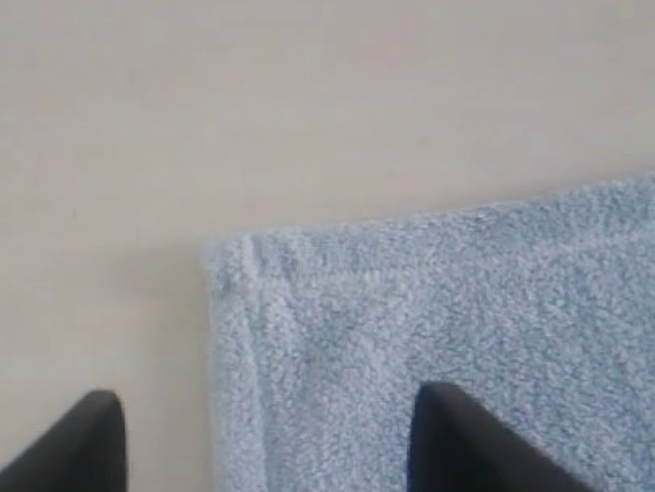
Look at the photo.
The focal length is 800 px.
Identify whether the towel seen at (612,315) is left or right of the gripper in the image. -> Right
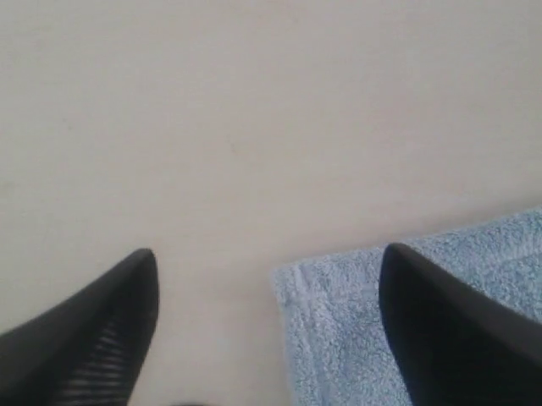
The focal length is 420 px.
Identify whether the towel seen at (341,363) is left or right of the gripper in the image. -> Right
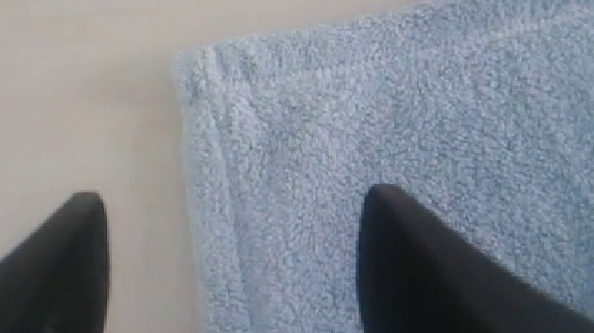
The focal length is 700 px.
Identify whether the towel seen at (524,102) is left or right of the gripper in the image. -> Right
